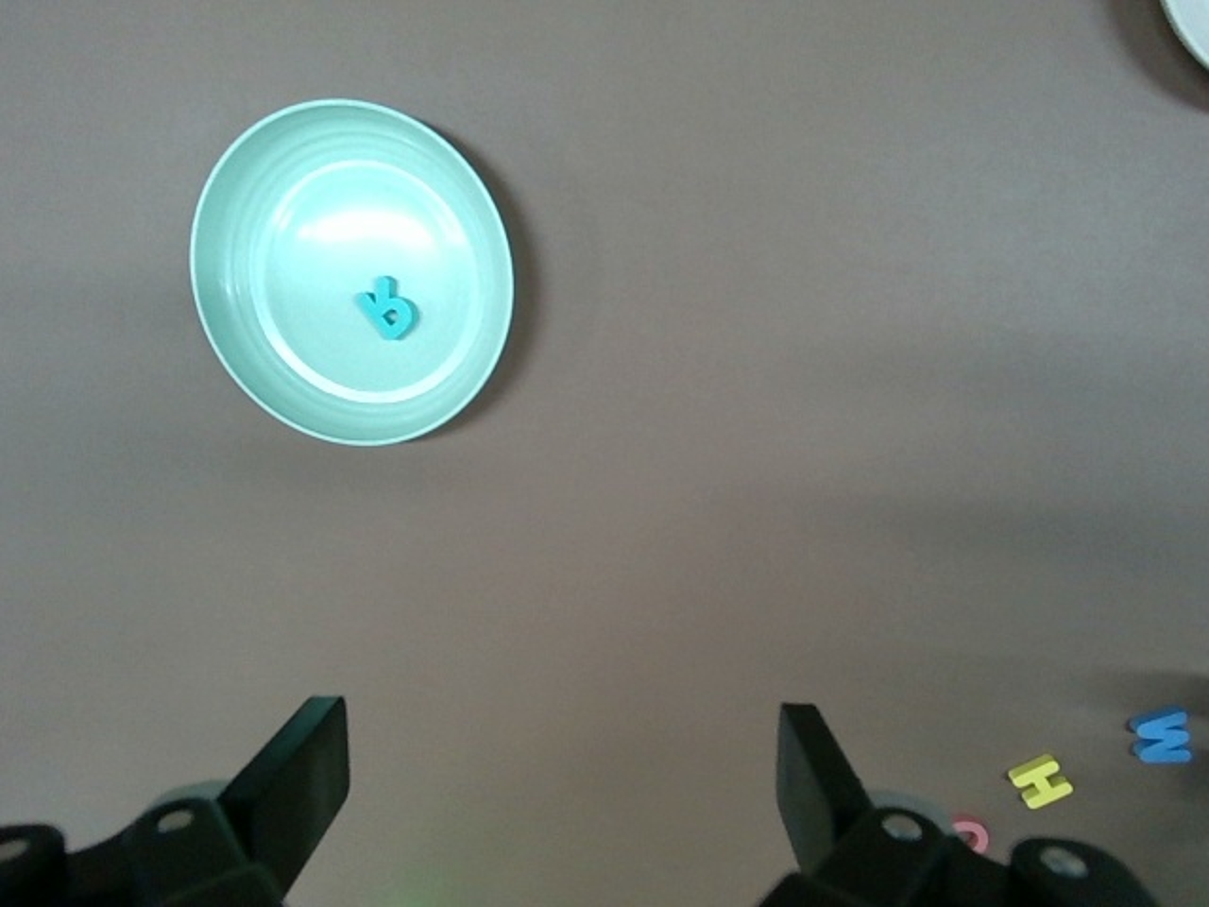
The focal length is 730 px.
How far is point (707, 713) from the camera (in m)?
0.514
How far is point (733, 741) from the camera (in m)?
0.518
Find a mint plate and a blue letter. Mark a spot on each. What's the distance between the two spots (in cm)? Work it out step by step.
Mint plate: pixel (237, 248), depth ~ 44.5 cm
Blue letter: pixel (1158, 735), depth ~ 48.3 cm
Offset in the image plane ~ 67.0 cm
Depth offset = 48.3 - 44.5 = 3.8 cm
Distance = sqrt(offset in the image plane**2 + depth offset**2) = sqrt(67.0**2 + 3.8**2) = 67.1 cm
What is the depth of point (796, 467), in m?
0.462
